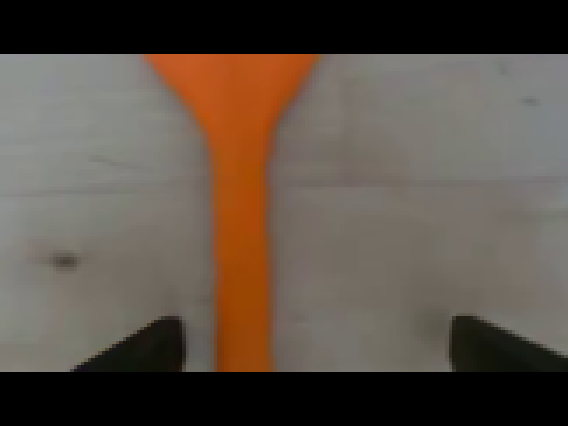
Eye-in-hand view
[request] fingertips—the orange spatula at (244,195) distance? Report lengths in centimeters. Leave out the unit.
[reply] 3.6
